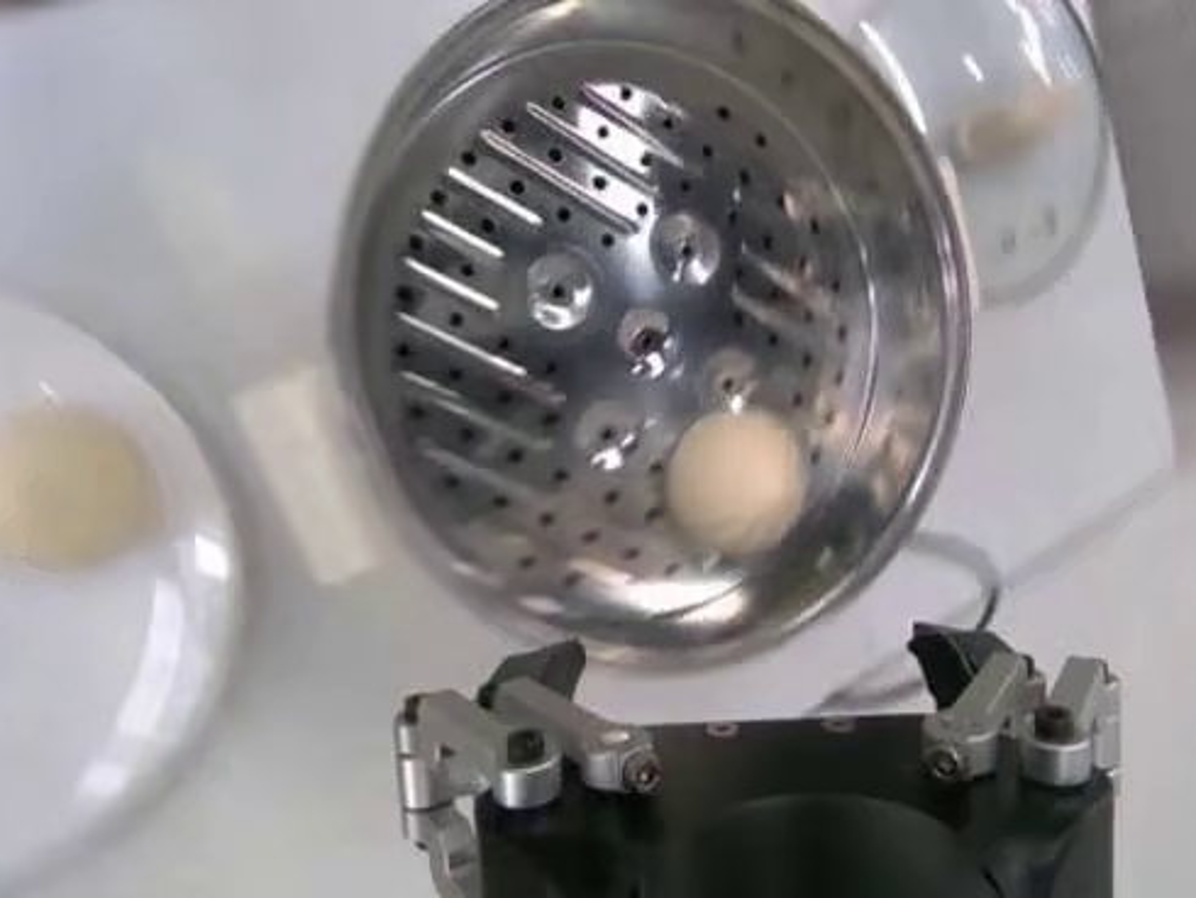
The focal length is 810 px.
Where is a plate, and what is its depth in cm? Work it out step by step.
Position in the image: (76, 662)
Endpoints: (81, 333), (81, 847)
Size in the image = 847 - 333 = 514 px
Actual size: about 28.9 cm
Distance = focal length * actual size / size in the image = 810 * 28.9 / 514 = 45.5 cm
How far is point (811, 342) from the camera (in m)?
0.441
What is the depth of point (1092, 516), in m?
0.775
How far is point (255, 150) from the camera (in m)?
0.447
